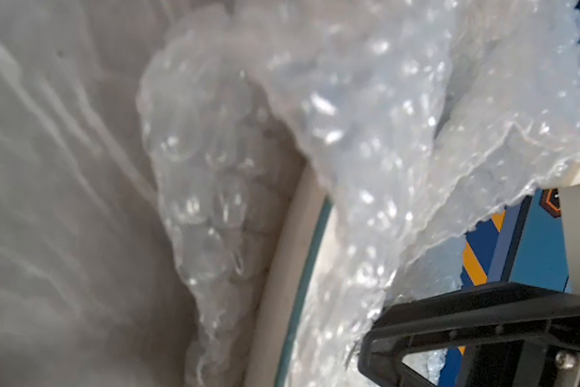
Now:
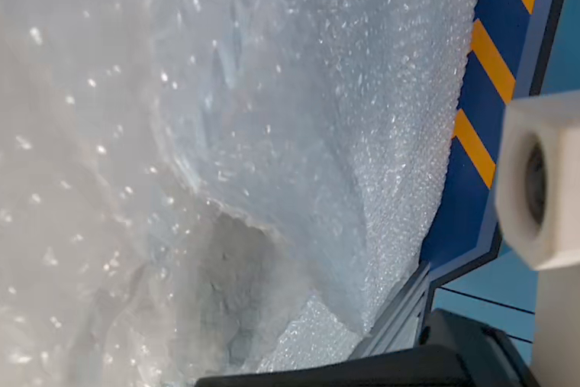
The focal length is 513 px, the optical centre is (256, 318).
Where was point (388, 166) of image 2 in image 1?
hidden
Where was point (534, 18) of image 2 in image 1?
[501, 235]
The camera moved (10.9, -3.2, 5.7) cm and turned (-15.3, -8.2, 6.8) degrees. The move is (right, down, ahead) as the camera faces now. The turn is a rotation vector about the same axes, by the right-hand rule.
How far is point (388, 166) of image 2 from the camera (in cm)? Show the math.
In image 1: hidden, so can't triangulate
Depth by eye ~ 37.3 cm
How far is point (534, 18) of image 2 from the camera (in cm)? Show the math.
In image 1: (501, 235)
Lens distortion: small, but non-square pixels can throw off triangulation
Depth by eye ~ 50.0 cm
